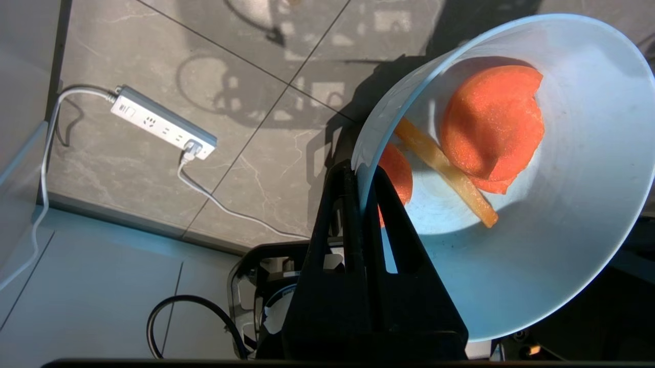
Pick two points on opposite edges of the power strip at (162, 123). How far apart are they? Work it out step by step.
Actual size ≈ 6.3 cm
Edge pixels: (156, 136), (170, 110)
Size in pixels = √((170 − 156)² + (136 − 110)²) = 30 px
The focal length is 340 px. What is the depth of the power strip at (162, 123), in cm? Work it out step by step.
Distance from the camera = focal length × actual size ÷ size in pixels = 340 × 6.3 ÷ 30 = 71.4 cm
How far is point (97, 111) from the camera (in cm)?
70.1
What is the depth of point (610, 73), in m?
0.110
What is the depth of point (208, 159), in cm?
82.7
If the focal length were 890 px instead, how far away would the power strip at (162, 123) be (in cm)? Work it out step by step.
Distance from the camera = focal length × actual size ÷ size in pixels = 890 × 6.3 ÷ 30 = 186.9 cm
